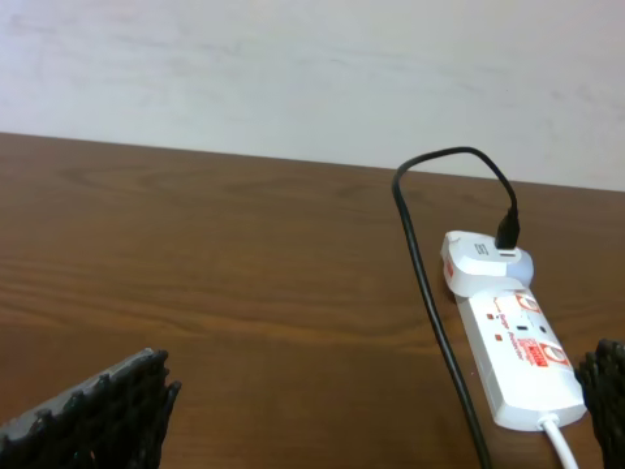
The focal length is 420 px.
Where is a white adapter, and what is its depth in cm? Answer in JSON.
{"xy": [527, 375], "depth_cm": 27.3}
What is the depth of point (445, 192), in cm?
55.6
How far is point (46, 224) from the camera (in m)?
0.41
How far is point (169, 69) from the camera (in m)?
0.54
